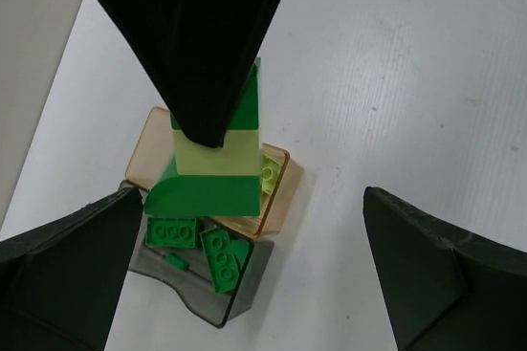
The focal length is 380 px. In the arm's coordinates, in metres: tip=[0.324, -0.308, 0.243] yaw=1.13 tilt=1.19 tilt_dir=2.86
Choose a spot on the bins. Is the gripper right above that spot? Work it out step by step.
Bins: at (232, 302)
Where the gripper would land: (249, 195)
Gap right in the image ≈ -0.088 m
Gap up in the image ≈ -0.060 m
Image right, in the arm's axes = (cos(yaw), sin(yaw)) = (cos(1.13), sin(1.13)) = (0.427, 0.904)
Image up, in the arm's axes = (-sin(yaw), cos(yaw)) = (-0.904, 0.427)
Move = gap right · image right + gap up · image up = -0.088 · (0.427, 0.904) + (-0.060) · (-0.904, 0.427) = (0.017, -0.105) m
Goal = tip + move = (0.324, -0.308) + (0.017, -0.105) = (0.341, -0.413) m
Distance to move = √(0.017² + (-0.105)²) = 0.106 m
Lined up (within 0.02 m)? 0.106 ≥ 0.02, so no
